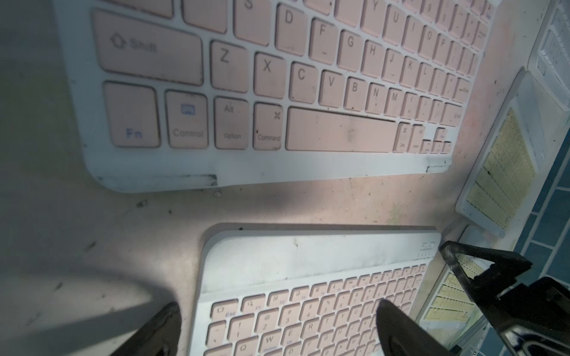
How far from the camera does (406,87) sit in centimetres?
12.5

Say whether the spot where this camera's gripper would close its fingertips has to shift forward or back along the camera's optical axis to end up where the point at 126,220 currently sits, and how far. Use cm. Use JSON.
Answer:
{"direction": "back", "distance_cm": 2.0}

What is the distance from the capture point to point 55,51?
56 mm

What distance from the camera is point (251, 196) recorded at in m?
0.10

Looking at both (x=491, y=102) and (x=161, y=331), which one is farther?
(x=491, y=102)

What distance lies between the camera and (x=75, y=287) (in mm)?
74

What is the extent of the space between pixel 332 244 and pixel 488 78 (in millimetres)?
197

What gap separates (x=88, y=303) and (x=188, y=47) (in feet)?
0.32

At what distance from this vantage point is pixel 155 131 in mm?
70

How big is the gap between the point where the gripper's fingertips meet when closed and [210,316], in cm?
4.1

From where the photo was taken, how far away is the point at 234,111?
0.263 feet

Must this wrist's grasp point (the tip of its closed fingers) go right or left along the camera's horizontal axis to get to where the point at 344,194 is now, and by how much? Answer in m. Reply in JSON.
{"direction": "right", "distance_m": 0.043}

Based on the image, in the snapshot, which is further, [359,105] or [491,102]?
[491,102]

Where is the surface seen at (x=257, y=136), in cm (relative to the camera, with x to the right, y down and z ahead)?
(-0.9, -2.2, 8.7)

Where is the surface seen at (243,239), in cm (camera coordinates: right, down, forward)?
(-1.8, 2.4, 10.3)

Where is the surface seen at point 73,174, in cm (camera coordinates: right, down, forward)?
(-6.7, -0.5, 6.5)

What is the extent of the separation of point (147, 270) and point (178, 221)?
0.076 feet

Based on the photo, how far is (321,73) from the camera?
0.308 feet

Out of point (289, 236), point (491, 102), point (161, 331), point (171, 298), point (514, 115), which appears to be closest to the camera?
point (161, 331)

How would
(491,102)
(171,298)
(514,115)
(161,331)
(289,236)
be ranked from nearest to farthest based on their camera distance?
(161,331), (171,298), (289,236), (491,102), (514,115)

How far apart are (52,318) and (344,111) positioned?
15.0 centimetres

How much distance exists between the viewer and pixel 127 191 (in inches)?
2.84

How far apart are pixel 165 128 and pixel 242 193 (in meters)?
0.04

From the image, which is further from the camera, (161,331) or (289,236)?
(289,236)

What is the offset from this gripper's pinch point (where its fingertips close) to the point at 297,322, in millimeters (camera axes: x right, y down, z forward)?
(13, 39, 49)

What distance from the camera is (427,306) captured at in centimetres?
26.4

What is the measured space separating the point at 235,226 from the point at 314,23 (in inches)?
3.62
